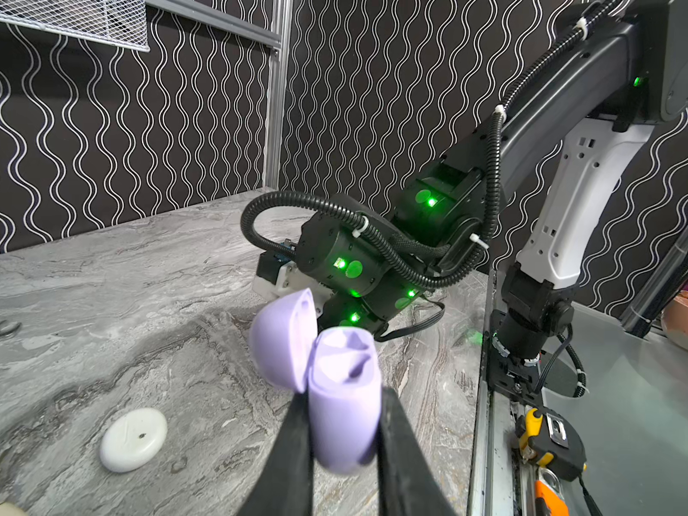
<question>Which sits in front relative to the camera, the spot at [482, 41] or the spot at [424, 113]?</question>
<answer>spot at [482, 41]</answer>
<question>What's the camera depth reading for the spot at [437, 399]? In mm, please. Number only.</question>
<answer>385</answer>
<question>Ranking the spot at [650, 335] and the spot at [332, 178] by distance from the camera, which comes out farther?</question>
<answer>spot at [332, 178]</answer>
<question>Depth of the spot at [98, 311] from the viewer? In mm, please. Number only.</question>
<answer>401</answer>
<question>Distance between the spot at [98, 311] and the spot at [332, 178] please
In mm, please. Number only.</question>
<answer>636</answer>
<question>I want to know how far the spot at [162, 98] is from the camera. In mm, please. Number only.</question>
<answer>615</answer>
<question>What's the 3D distance the spot at [424, 113] to the spot at [650, 335]? In mm, please. Number only.</question>
<answer>666</answer>
